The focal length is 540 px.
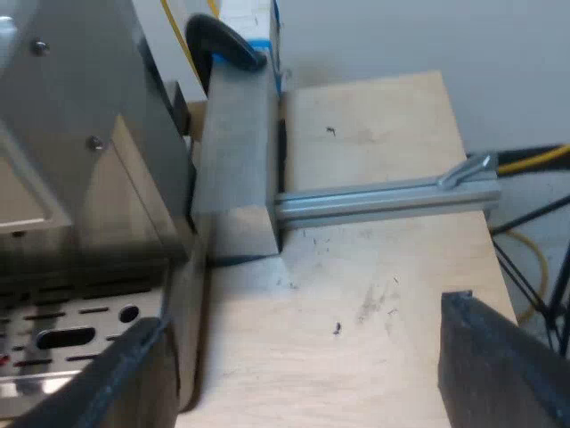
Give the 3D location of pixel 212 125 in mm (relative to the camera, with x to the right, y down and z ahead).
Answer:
(-94, -115, 634)

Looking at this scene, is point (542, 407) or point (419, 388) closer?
point (542, 407)

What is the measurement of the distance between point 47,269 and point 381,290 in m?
0.330

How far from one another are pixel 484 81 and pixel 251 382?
1091mm

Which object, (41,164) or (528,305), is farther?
(528,305)

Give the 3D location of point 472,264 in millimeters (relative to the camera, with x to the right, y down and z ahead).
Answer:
(178, 40, 543)

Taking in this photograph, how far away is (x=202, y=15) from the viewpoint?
71.8 cm

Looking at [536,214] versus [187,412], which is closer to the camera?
[187,412]

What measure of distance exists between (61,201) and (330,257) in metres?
0.311

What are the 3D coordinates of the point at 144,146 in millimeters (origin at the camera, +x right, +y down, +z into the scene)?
(-125, -65, 459)

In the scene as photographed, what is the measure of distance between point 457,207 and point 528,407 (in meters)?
0.530

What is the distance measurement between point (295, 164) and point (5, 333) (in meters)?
0.365

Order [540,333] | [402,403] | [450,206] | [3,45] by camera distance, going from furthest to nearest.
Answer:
1. [540,333]
2. [450,206]
3. [402,403]
4. [3,45]

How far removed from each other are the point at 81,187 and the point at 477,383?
1.006 ft

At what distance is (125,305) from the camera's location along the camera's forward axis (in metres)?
0.503

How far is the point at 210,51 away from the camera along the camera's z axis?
0.738 metres

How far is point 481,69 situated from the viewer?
51.36 inches

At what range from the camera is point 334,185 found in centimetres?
64.5

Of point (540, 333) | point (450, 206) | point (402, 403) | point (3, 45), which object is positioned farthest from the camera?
point (540, 333)

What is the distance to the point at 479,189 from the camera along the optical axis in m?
0.572

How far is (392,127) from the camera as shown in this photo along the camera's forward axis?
0.699 meters

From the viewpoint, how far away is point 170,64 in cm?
129.5

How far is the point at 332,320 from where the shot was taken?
52.4cm
